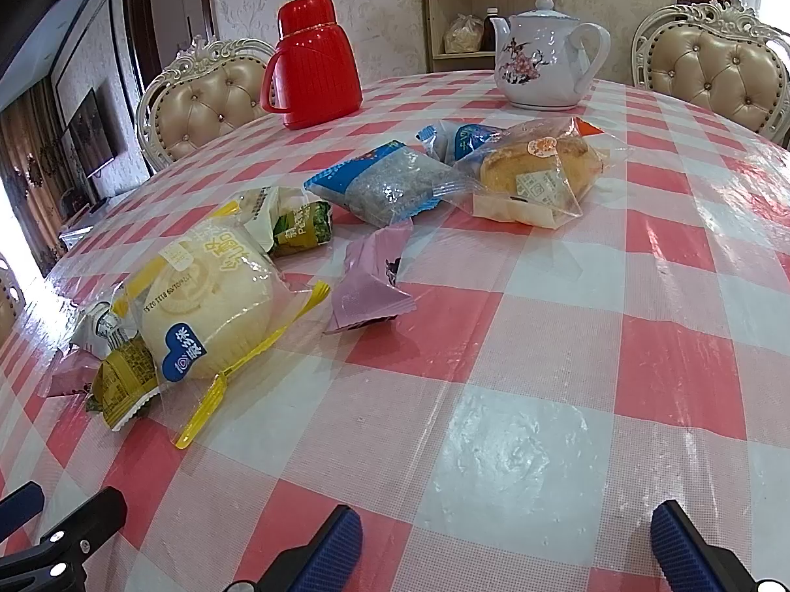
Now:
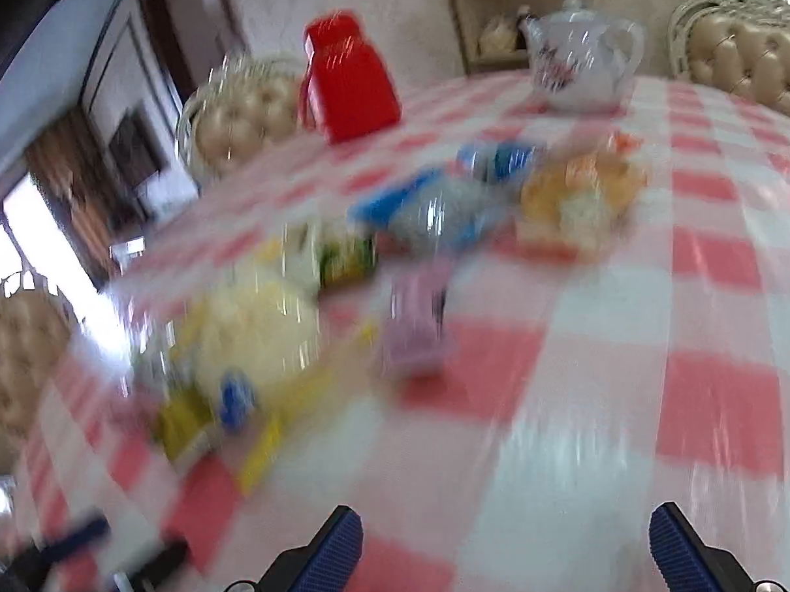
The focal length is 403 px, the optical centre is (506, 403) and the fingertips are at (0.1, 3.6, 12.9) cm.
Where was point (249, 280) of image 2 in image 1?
[203, 236]
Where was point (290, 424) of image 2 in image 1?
[235, 382]
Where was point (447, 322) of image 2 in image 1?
[400, 284]
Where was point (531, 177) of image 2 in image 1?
[491, 153]
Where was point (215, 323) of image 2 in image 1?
[165, 277]
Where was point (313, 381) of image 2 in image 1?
[261, 339]
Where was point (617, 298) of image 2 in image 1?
[572, 269]
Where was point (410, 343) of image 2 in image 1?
[363, 301]
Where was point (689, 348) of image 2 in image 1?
[645, 318]
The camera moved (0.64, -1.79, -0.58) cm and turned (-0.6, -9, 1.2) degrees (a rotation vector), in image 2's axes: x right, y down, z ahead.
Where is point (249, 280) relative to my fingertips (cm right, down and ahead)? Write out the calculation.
In image 1: (203, 236)
Lens distortion: too large to triangulate
Estimated depth ≈ 16.5 cm
Right of the camera ≈ -12.9 cm
Down from the camera ≈ -6.1 cm
Offset = (right, down, depth) - fingertips = (-12.9, -6.1, 16.5) - (0.1, 3.6, 12.9) = (-13.0, -9.7, 3.6) cm
Would closing now pinch that exact spot? no
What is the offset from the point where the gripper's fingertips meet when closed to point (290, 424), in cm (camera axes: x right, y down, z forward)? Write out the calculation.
In image 1: (235, 382)
Lens distortion: too large to triangulate
Estimated depth ≈ 17.8 cm
Right of the camera ≈ -10.6 cm
Down from the camera ≈ 1.1 cm
Offset = (right, down, depth) - fingertips = (-10.6, 1.1, 17.8) - (0.1, 3.6, 12.9) = (-10.7, -2.5, 4.9) cm
Would closing now pinch that exact spot? no
